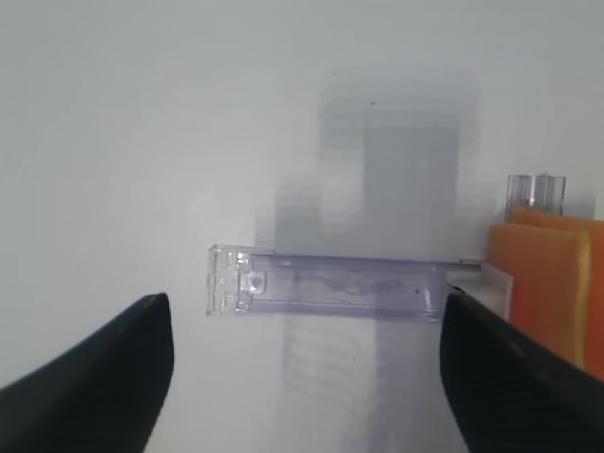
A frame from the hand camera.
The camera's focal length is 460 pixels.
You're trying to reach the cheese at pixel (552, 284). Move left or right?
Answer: I'd say right.
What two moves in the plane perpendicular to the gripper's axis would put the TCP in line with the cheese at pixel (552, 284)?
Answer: Shift 99 mm right and 27 mm down.
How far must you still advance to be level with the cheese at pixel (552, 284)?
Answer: About 58 mm.
